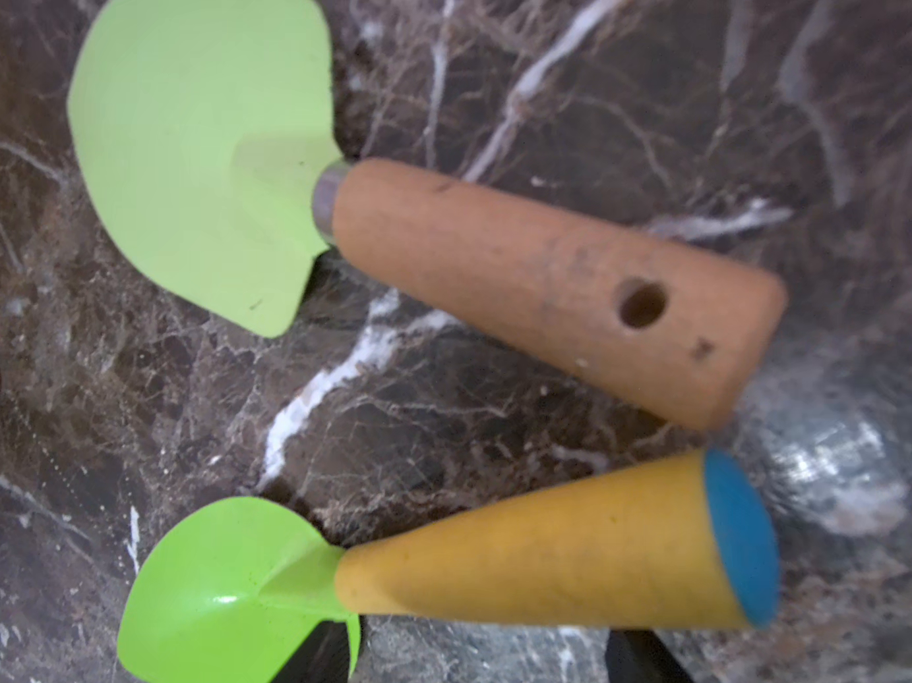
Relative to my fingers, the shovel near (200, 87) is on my left.
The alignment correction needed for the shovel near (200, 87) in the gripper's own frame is 6.8 centimetres to the left and 10.3 centimetres up.
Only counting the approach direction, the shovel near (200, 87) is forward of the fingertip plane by 6.8 centimetres.
